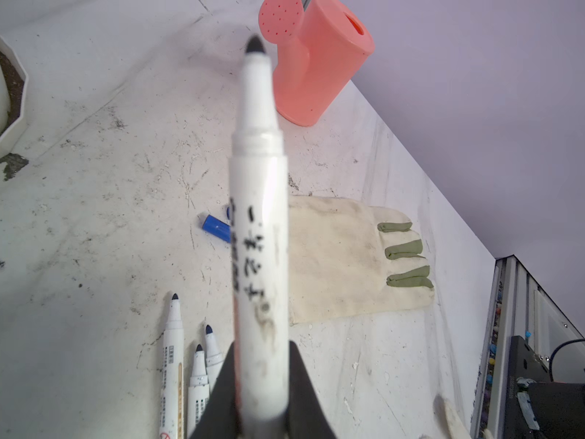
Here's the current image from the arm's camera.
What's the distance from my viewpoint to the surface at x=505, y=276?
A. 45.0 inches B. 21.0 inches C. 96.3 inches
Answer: B.
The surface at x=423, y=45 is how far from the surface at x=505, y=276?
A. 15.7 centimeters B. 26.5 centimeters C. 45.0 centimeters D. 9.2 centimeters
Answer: C.
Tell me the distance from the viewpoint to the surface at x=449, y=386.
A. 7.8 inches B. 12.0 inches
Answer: B.
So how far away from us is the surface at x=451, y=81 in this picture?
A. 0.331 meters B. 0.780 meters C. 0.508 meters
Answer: C.
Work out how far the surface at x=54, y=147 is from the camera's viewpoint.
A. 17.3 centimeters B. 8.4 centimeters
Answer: A.
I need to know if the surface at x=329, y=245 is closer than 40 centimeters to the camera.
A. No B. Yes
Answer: B.
